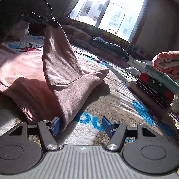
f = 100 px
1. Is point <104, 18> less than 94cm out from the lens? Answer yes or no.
no
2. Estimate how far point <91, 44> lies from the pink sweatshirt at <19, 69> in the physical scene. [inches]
About 48.9in.
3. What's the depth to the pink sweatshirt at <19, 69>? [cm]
Looks like 20.8cm.
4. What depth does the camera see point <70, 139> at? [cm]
About 13.0cm from the camera.
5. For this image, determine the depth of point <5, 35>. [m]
It's 0.133m away.
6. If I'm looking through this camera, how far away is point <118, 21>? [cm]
152.2cm.
